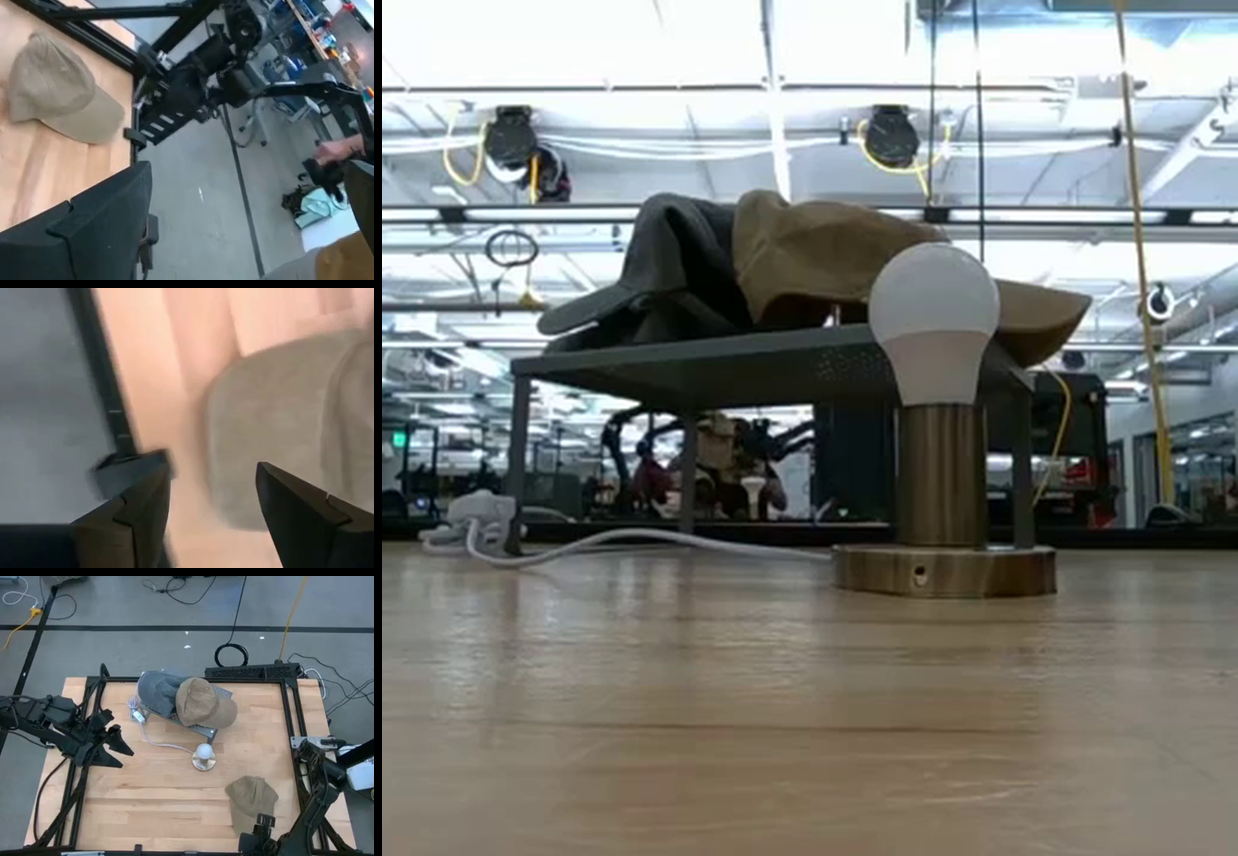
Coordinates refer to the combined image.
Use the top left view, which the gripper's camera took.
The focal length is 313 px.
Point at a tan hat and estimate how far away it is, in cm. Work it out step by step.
Position in the image: (53, 89)
Edges: (56, 131), (79, 56)
Apparent span = √((79 − 56)² + (131 − 56)²) = 78 px
Actual span ≈ 13.8 cm
Distance from the camera = focal length × actual span ÷ apparent span = 313 × 13.8 ÷ 78 = 55.4 cm
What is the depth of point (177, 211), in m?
2.046
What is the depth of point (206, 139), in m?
2.868
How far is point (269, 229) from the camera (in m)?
2.766
